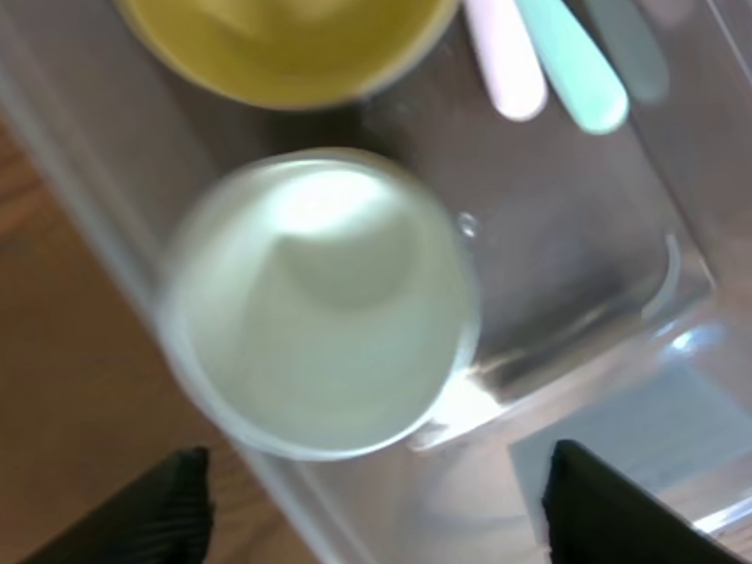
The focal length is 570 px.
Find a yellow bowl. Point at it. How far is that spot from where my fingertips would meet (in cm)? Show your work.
Where the fingertips would meet: pixel (359, 472), depth ≈ 9.5 cm
Yellow bowl: pixel (293, 30), depth ≈ 22.4 cm
Ahead = object depth − fingertip depth = 22.4 − 9.5 = 12.9 cm
Right of the fingertips ≈ -2.7 cm
Down from the fingertips ≈ -12.9 cm
Total distance = √(ahead² + right² + down²) = √(12.9² + (-2.7)² + (-12.9)²) = 18.4 cm
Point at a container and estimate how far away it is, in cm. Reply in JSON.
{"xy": [702, 303], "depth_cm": 25.0}
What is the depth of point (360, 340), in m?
0.154
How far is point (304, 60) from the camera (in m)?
0.220
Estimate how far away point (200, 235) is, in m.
0.139
